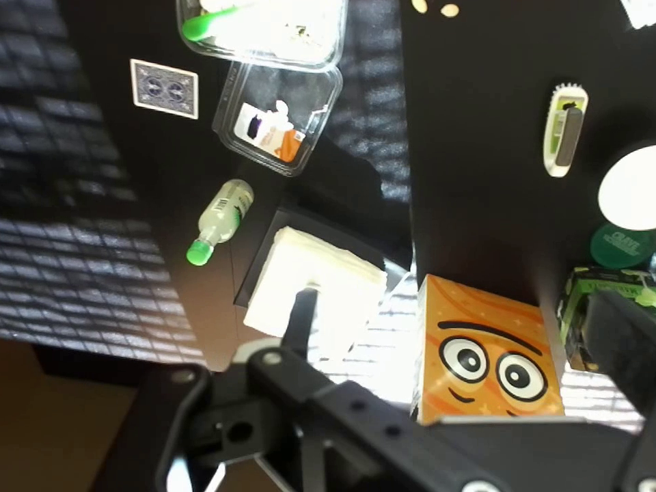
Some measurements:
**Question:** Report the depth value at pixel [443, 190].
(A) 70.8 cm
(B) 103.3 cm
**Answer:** A

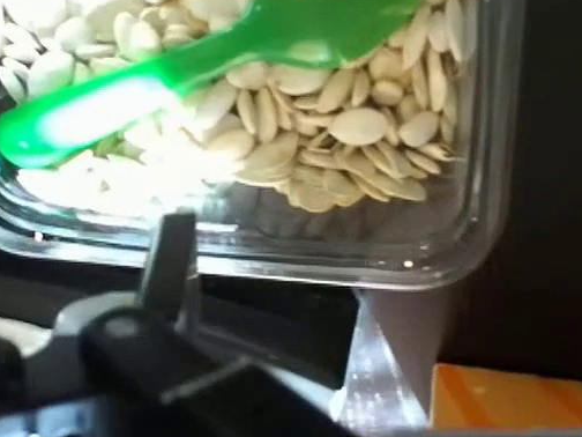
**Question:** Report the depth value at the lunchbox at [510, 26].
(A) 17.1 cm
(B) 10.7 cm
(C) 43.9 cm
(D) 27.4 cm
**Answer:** D

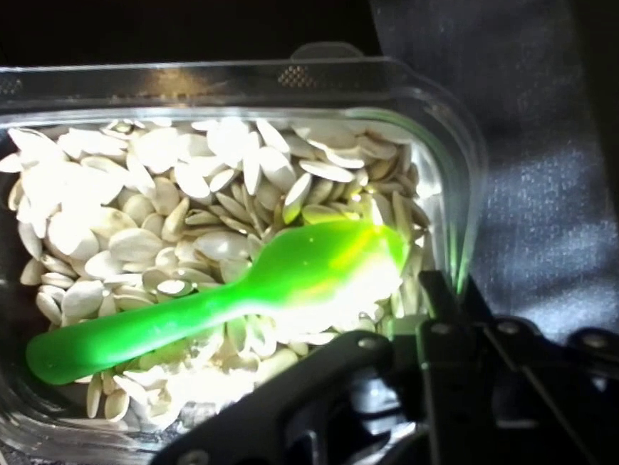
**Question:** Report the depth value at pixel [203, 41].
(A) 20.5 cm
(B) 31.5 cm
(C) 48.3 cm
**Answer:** A

